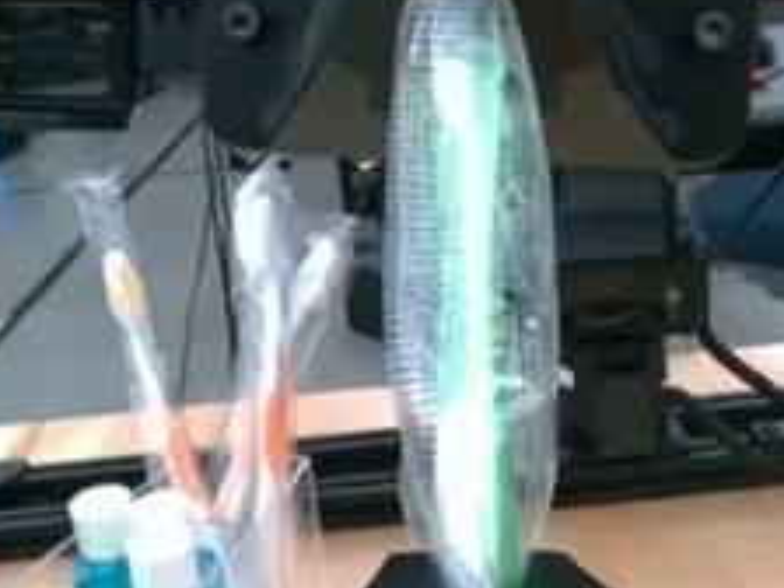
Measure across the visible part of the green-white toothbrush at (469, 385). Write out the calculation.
Physical size ~ 1.6 cm
Opposite edges: (397, 385), (558, 385)
Size in pixels = 558 - 397 = 161 px
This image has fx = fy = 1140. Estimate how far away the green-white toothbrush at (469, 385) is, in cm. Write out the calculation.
Distance from the camera = focal length * physical size / size in pixels = 1140 * 1.6 / 161 = 11.3 cm
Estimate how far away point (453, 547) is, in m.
0.100
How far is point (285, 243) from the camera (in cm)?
45.6
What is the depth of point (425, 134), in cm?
10.8
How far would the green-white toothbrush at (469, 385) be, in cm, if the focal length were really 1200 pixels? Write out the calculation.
Distance from the camera = focal length * physical size / size in pixels = 1200 * 1.6 / 161 = 11.9 cm
